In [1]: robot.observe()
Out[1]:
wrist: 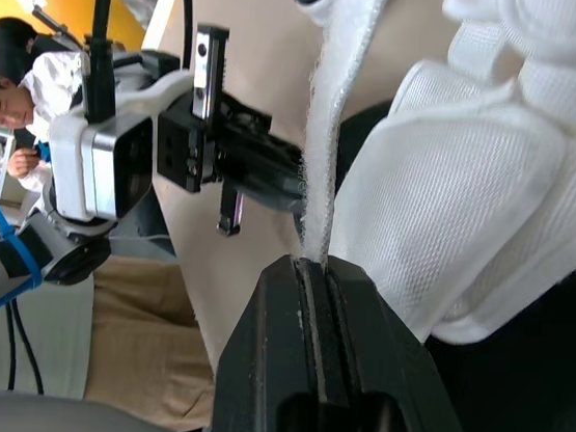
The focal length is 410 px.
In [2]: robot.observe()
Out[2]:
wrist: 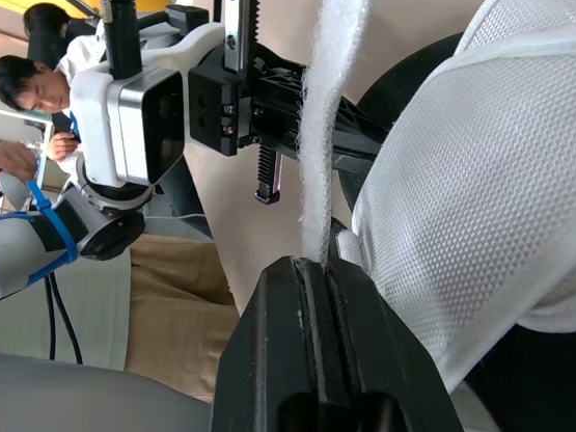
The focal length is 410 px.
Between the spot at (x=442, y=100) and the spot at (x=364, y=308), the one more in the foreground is the spot at (x=364, y=308).
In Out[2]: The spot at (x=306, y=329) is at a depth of 2.5 inches.
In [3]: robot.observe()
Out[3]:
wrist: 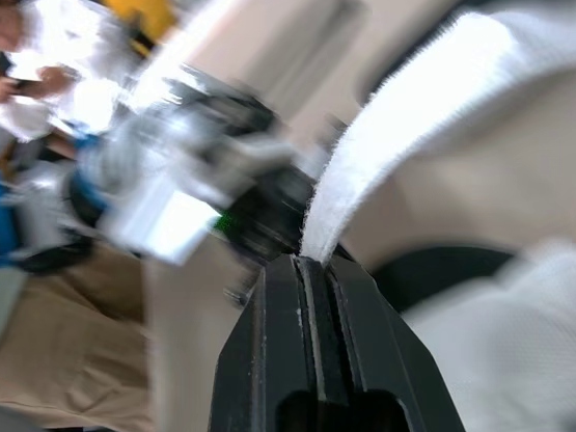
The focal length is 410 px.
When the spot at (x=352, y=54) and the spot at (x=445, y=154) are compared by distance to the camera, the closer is the spot at (x=445, y=154).
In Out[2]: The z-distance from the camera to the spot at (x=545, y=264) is 3.5 inches.
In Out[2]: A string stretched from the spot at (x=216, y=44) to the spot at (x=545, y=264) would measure 7.1 inches.
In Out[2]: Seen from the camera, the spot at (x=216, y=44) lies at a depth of 8.3 inches.
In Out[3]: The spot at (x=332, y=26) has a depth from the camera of 16.3 inches.
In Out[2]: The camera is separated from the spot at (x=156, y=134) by 7.3 inches.
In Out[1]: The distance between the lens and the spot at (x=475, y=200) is 4.5 inches.
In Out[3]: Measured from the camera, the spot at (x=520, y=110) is 9.7 inches away.
